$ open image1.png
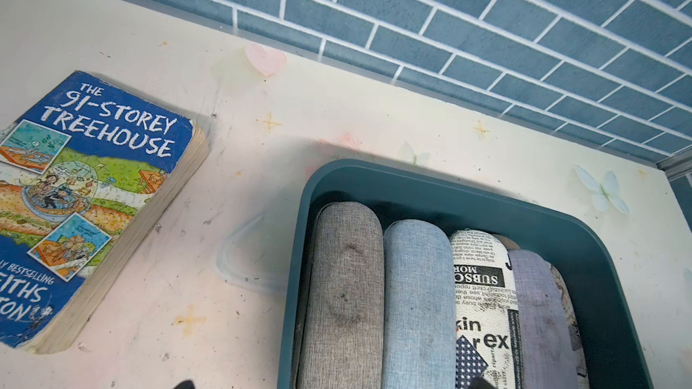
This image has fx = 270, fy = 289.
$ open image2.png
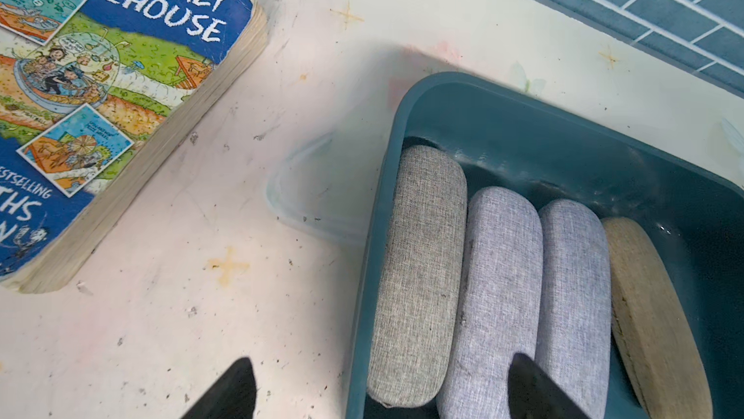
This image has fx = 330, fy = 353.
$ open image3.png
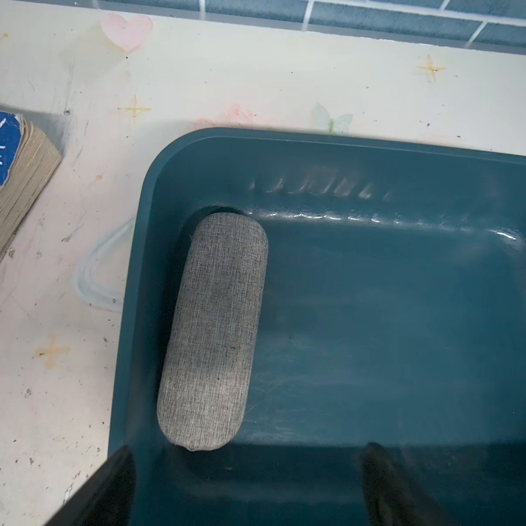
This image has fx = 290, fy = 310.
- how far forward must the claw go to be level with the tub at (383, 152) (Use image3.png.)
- 162 mm
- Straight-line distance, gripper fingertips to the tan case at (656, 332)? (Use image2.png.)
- 268 mm
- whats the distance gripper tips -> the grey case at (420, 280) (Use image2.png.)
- 115 mm
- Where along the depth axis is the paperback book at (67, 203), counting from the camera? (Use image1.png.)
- 213 mm
